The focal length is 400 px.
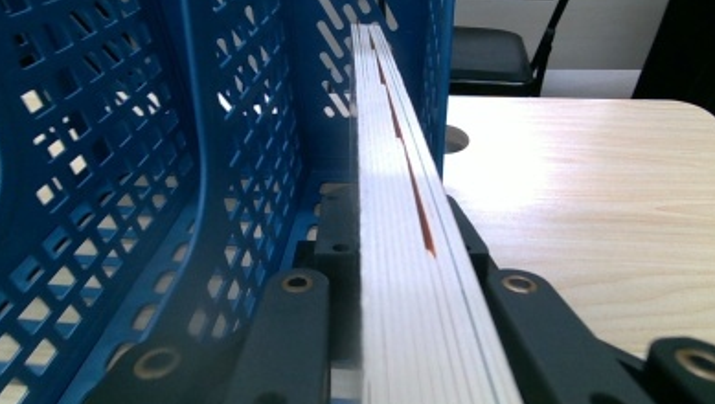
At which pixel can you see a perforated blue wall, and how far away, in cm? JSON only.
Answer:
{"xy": [144, 160], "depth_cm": 23.6}

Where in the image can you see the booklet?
(392, 160)

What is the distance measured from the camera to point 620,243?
256 mm

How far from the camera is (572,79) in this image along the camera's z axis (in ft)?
4.517

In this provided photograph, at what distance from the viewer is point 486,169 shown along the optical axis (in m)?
0.319

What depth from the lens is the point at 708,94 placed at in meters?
0.973

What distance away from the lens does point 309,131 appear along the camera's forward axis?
0.285m

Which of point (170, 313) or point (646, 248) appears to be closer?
point (170, 313)

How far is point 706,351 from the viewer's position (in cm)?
6.1

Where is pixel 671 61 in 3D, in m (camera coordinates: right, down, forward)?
(0.803, -0.360, 1.029)

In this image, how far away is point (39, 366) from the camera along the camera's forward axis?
19.7 cm

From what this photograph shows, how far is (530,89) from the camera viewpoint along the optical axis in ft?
3.484

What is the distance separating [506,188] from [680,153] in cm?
16.1

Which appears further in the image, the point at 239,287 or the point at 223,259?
the point at 239,287

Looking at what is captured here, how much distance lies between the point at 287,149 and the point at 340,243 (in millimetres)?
171

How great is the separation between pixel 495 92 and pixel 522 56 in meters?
0.152

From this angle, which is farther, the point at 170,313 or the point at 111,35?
the point at 111,35

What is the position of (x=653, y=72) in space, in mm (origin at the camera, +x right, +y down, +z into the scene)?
(798, -350, 1083)

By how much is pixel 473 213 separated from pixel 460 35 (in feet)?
3.655
